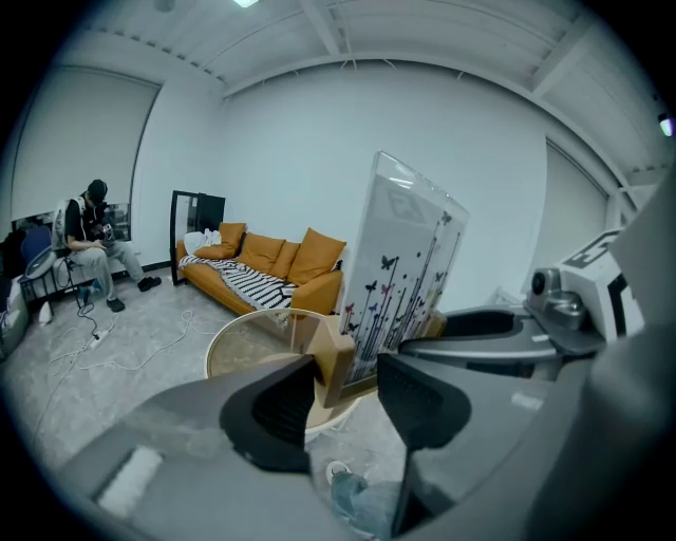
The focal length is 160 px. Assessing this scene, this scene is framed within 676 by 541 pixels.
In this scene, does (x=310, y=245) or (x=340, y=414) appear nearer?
(x=340, y=414)

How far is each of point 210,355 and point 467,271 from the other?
1578 millimetres

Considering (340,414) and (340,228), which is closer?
(340,414)

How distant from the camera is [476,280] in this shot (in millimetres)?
1033

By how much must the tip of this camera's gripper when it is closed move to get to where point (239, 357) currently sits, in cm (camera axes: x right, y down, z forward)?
(-44.8, 31.7, 46.5)

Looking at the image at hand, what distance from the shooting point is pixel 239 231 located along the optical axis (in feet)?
5.05

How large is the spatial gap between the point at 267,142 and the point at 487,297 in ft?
8.35

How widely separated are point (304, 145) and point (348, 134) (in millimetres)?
412

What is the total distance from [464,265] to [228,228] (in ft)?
7.56

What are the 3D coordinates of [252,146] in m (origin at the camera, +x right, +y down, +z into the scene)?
(-0.986, -1.423, 1.380)

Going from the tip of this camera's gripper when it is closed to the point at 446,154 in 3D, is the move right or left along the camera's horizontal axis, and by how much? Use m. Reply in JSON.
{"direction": "right", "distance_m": 0.790}

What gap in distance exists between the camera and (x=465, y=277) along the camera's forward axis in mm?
1061

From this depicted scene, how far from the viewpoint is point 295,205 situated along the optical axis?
1.37 metres

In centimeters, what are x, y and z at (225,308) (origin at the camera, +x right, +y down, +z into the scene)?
(-105.2, 32.4, 125.5)

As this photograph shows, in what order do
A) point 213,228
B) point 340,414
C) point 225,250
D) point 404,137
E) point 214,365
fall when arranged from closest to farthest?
point 340,414 < point 214,365 < point 404,137 < point 225,250 < point 213,228

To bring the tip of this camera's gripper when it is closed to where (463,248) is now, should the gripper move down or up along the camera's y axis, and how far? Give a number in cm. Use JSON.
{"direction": "up", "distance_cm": 23.4}

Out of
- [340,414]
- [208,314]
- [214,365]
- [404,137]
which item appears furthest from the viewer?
[208,314]

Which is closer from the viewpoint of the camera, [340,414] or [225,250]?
[340,414]

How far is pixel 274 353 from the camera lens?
776mm

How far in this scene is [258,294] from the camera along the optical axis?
98.4 cm

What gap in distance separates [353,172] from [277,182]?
2.493 feet

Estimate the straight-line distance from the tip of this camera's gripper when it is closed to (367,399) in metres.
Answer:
0.99

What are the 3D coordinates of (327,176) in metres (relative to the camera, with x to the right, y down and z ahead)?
(-0.107, -0.809, 1.225)

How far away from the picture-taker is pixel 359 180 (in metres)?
1.16

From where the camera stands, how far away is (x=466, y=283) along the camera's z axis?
3.497 ft

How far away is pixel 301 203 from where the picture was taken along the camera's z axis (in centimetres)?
134.8

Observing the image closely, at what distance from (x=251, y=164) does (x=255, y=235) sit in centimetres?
84.1
